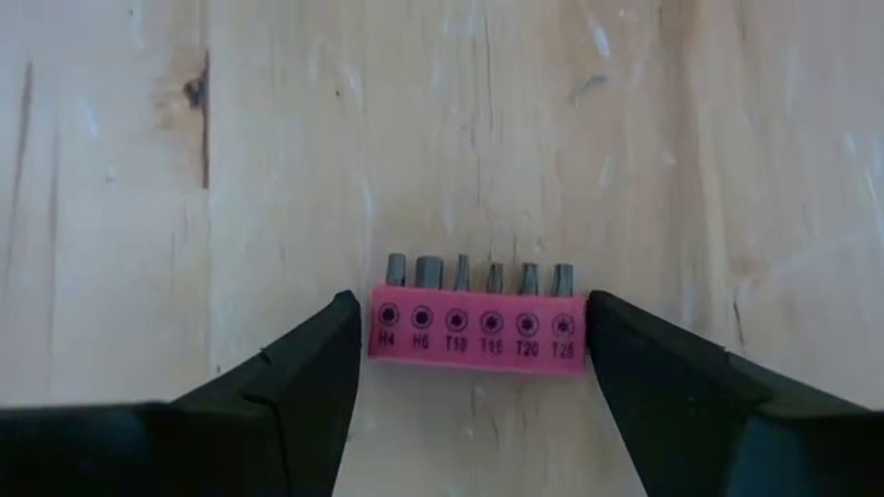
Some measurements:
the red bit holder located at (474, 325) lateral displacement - left by 0.1 inches
